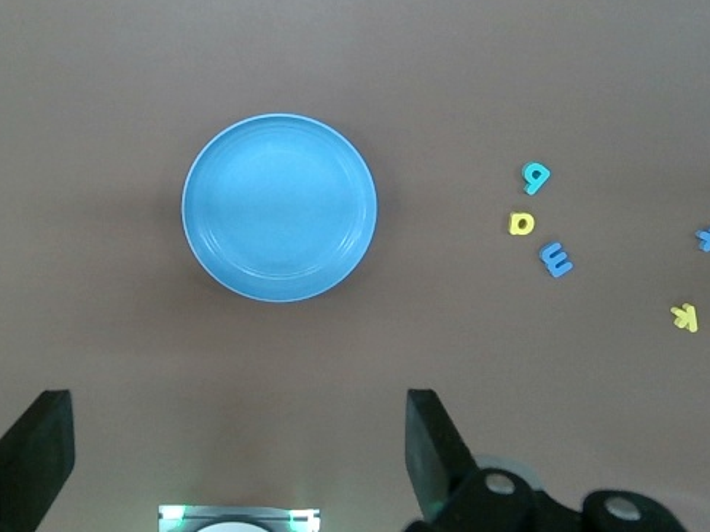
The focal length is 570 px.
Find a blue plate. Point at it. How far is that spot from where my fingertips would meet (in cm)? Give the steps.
Where the fingertips would meet: at (241, 402), depth ≈ 16.4 cm
Blue plate: at (280, 193), depth ≈ 59.1 cm
Ahead = object depth − fingertip depth = 59.1 − 16.4 = 42.7 cm
Right of the fingertips ≈ 1.4 cm
Down from the fingertips ≈ -5.8 cm
Distance = √(ahead² + right² + down²) = √(42.7² + 1.4² + (-5.8)²) = 43.1 cm
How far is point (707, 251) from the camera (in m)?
0.621
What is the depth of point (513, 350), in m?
0.642
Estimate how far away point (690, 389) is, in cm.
65.7
